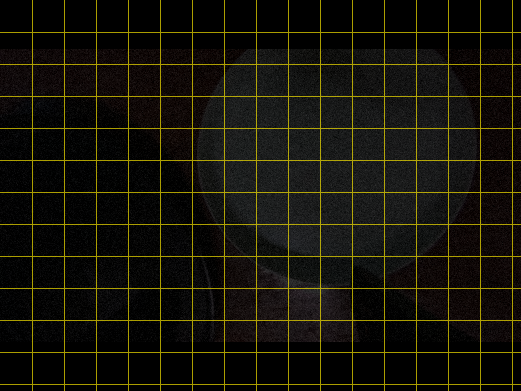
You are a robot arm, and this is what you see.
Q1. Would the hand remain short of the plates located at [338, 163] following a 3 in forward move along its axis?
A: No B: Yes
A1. B

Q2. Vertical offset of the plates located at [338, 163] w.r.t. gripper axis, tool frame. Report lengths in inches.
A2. Up 0.3 in.

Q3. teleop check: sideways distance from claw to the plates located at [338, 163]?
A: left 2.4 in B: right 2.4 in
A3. B

